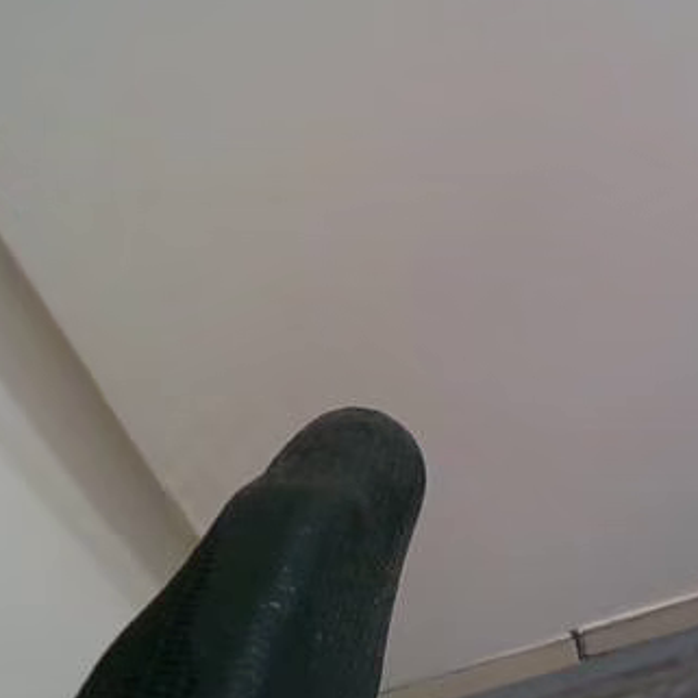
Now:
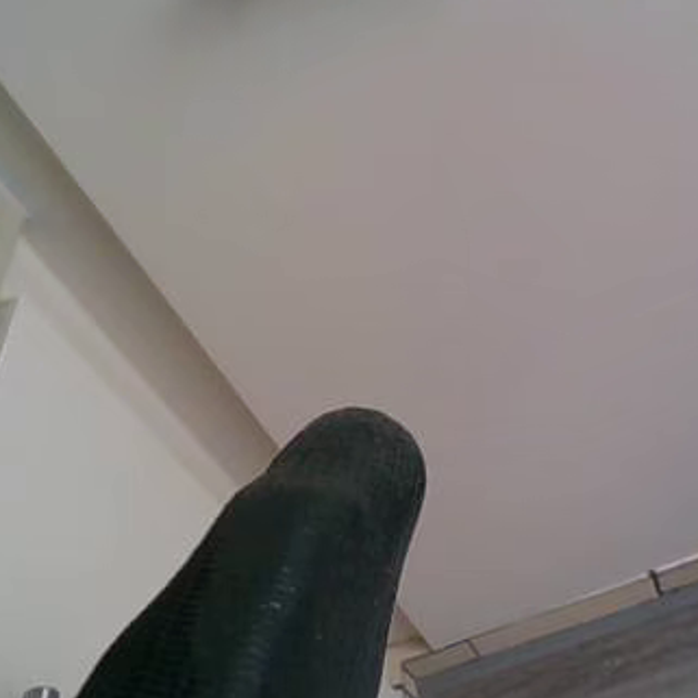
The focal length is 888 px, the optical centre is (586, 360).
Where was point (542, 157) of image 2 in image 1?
[471, 64]
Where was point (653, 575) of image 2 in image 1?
[576, 635]
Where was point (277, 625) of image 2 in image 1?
on the gripper
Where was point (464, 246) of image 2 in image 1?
[368, 172]
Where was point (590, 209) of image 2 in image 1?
[526, 144]
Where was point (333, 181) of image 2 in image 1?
[203, 55]
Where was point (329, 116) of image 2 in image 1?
out of view
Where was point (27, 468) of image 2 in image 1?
out of view
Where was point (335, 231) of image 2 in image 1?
[204, 127]
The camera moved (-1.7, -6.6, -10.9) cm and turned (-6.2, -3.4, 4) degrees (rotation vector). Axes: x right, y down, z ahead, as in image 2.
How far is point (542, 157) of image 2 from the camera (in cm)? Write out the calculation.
Match in image 1: (471, 64)
Lens distortion: small
With the camera's turn undone = (471, 64) rotated by (6.2, 3.4, -4) degrees = (496, -37)
Parallax in y = -37 - 157 = -194 px
Pixels from centre = -37 - 360 = -397 px
Depth = (focal length * move down - pixels from centre * move ahead) / parallax = (888 * (-6.6) - (-397) * (-10.9)) / (-194) = (-5860.8 - 4327.3) / (-194) = -10188.1 / (-194) = 52.5 cm
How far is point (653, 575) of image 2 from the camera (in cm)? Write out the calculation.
Match in image 1: (576, 635)
Lens distortion: small
With the camera's turn undone = (576, 635) rotated by (6.2, 3.4, -4) degrees = (644, 531)
Parallax in y = 531 - 575 = -44 px
Pixels from centre = 531 - 360 = 171 px
Depth = (focal length * move down - pixels from centre * move ahead) / parallax = (888 * (-6.6) - 171 * (-10.9)) / (-44) = (-5860.8 - (-1863.9)) / (-44) = -3996.9 / (-44) = 90.8 cm
